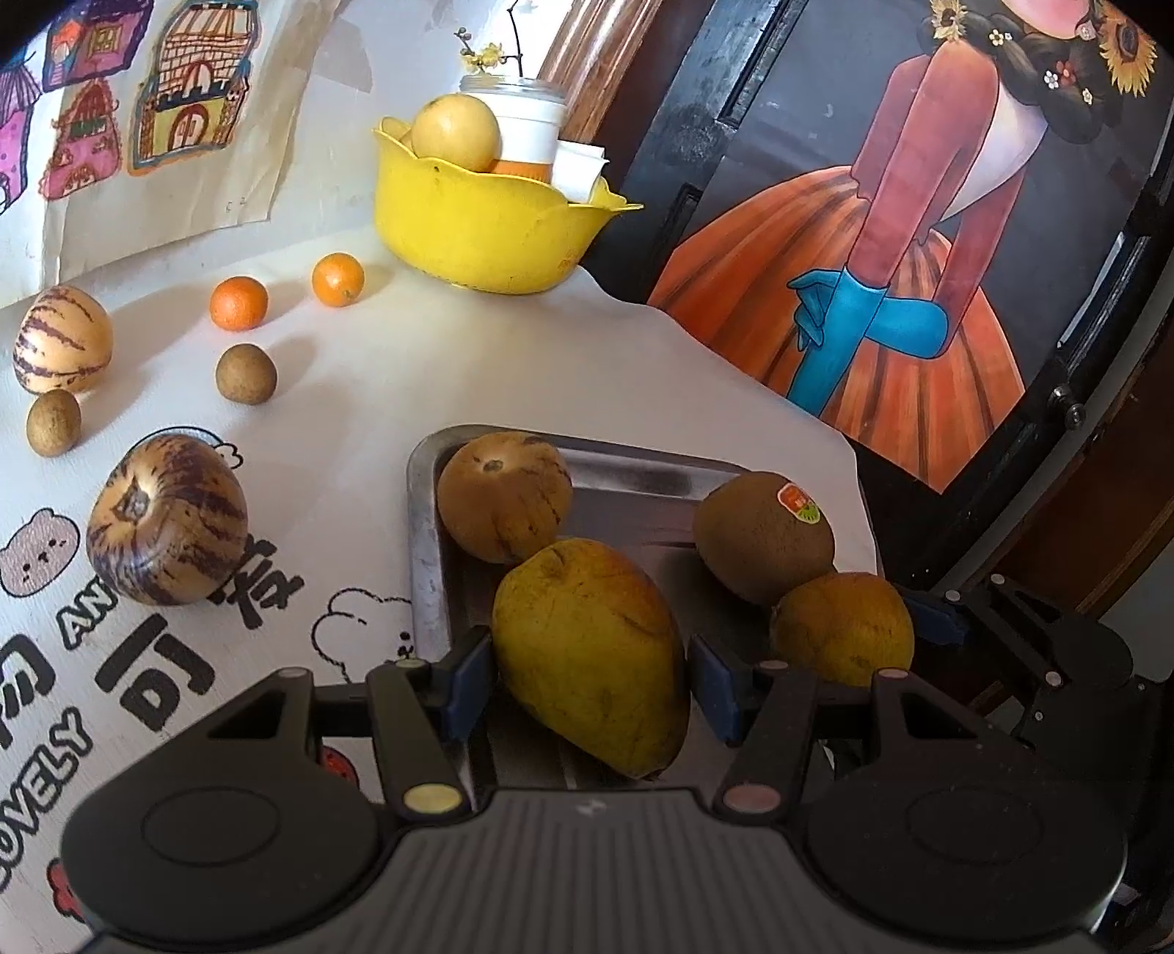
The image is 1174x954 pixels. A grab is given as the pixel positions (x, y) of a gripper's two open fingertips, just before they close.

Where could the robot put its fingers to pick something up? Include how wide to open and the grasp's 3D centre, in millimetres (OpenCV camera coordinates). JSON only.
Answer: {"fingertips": [[185, 374], [312, 402]], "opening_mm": 67, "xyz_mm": [-154, -54, 203]}

